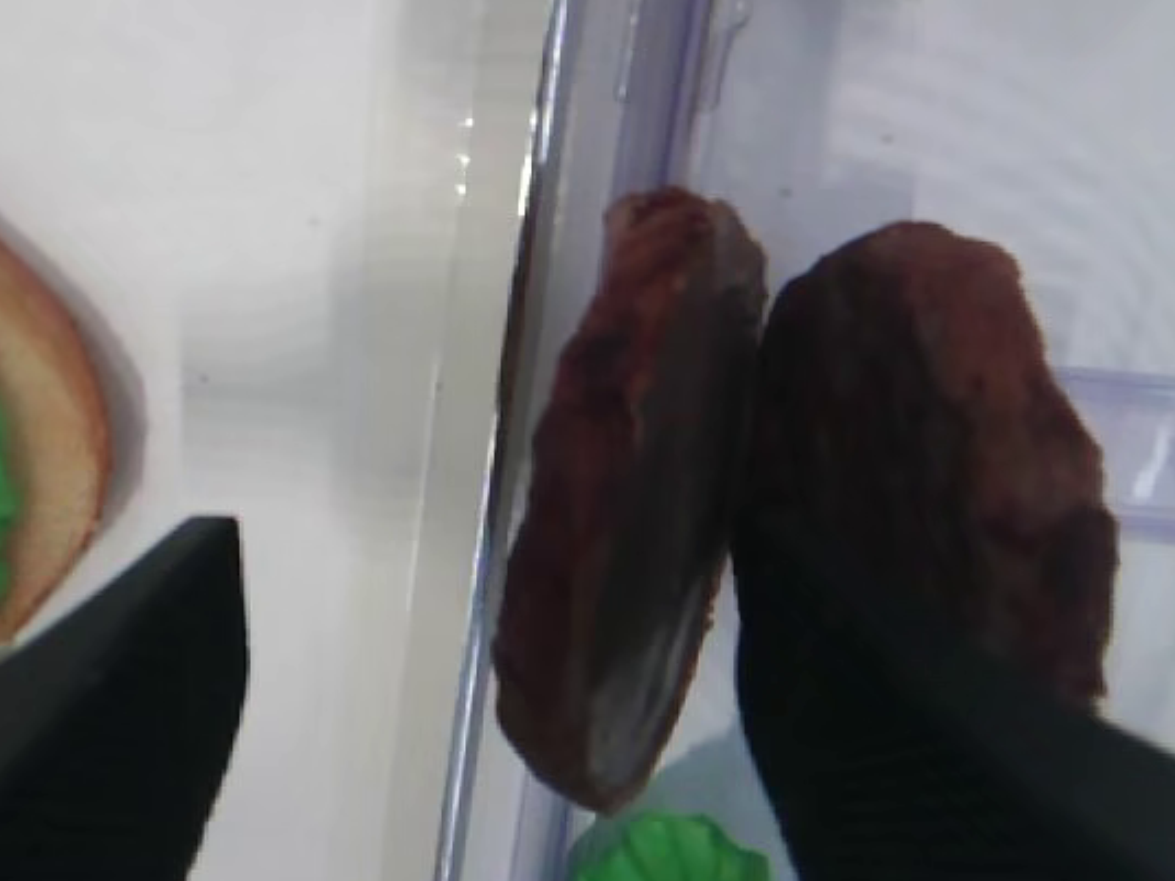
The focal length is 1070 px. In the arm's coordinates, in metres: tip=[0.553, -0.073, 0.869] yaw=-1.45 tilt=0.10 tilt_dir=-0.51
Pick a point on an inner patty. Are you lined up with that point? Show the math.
Inner patty: pixel (635, 618)
Going straight down, the gripper lands at: (490, 574)
Error right in the image ≈ 0.017 m
Error up in the image ≈ -0.006 m
Image right, in the arm's axes = (cos(yaw), sin(yaw)) = (cos(-1.45), sin(-1.45)) = (0.121, -0.993)
Image up, in the arm's axes = (-sin(yaw), cos(yaw)) = (0.993, 0.121)
Move = error right × image right + error up × image up = 0.017 × (0.121, -0.993) + (-0.006) × (0.993, 0.121) = (-0.004, -0.018) m
Target = tip + move = (0.553, -0.073) + (-0.004, -0.018) = (0.549, -0.091) m
Length of the move = √((-0.004)² + (-0.018)²) = 0.018 m
Lined up (within 0.02 m)? 0.018 < 0.02, so yes
